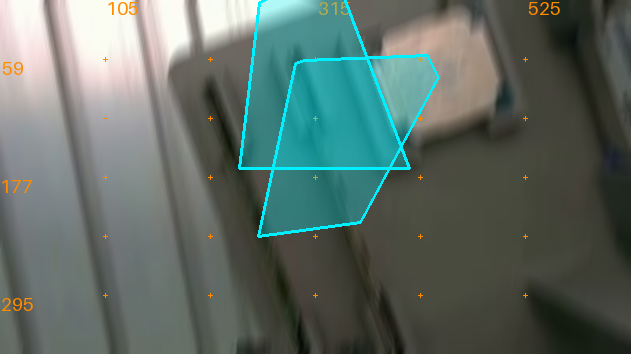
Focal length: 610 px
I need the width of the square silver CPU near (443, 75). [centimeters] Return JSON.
{"estimate_cm": 5.0}
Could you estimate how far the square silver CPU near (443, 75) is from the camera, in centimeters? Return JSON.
{"estimate_cm": 25.1}
